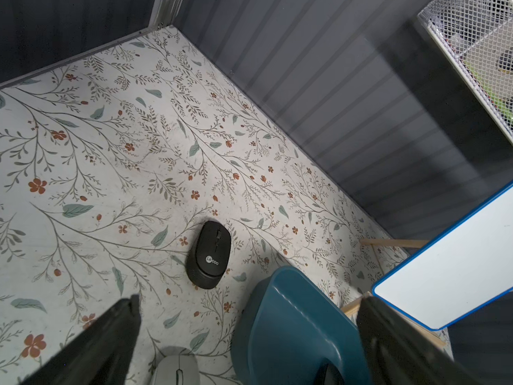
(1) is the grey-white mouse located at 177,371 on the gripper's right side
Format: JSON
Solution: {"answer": false}
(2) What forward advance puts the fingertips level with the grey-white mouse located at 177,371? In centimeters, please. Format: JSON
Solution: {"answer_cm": 8.1}
